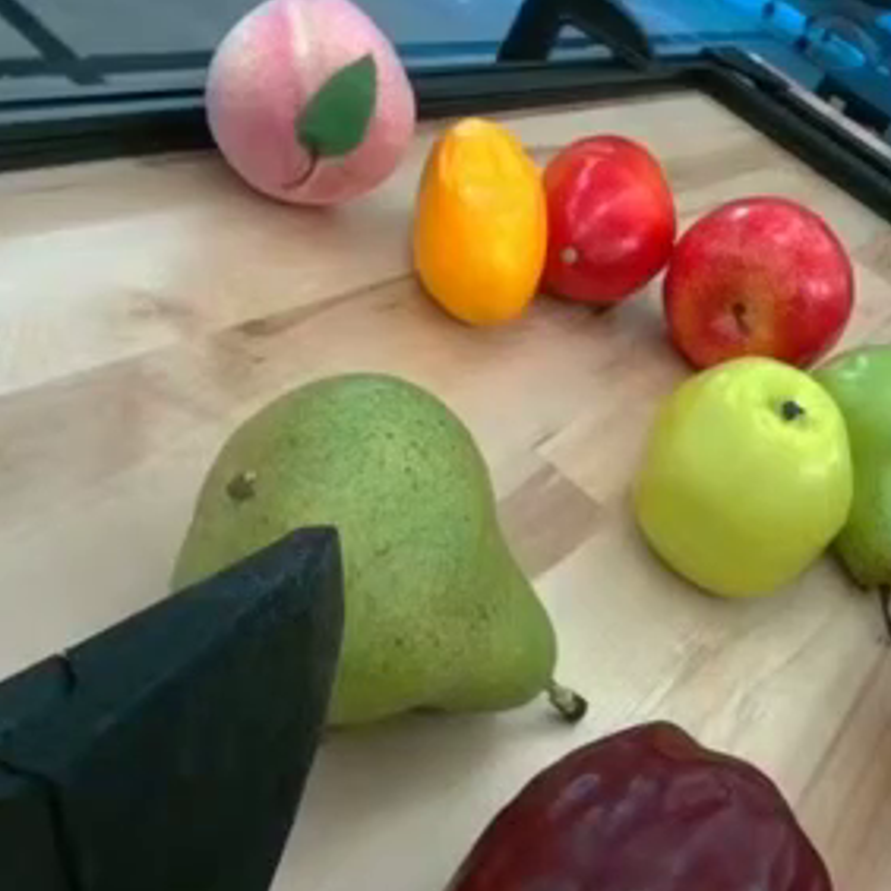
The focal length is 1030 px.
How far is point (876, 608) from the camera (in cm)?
38.3
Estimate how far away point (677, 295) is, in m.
0.440
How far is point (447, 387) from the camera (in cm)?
36.9
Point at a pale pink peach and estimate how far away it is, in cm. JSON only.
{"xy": [308, 33], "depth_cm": 37.6}
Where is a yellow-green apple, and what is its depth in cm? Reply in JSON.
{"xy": [744, 488], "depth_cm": 31.5}
